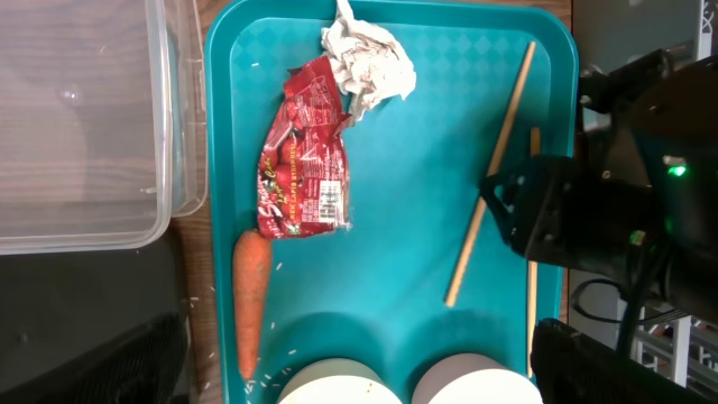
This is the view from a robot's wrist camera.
how long is the snack wrapper actually, not in the image
A. 8.7 inches
B. 14.9 inches
C. 5.0 inches
=> C. 5.0 inches
Measure the width of the carrot from the image.
=> 0.9 inches
I need the width of the snack wrapper.
A. 0.6 inches
B. 0.3 inches
C. 2.4 inches
D. 1.2 inches
=> C. 2.4 inches
When you look at this photo, can you tell me which of the two, the tray or the snack wrapper, is positioned farther away from the camera that took it?
A. the snack wrapper
B. the tray
=> B. the tray
What distance separates the chopstick @ (505, 134) from the camera?
A. 7.5 inches
B. 12.6 inches
=> B. 12.6 inches
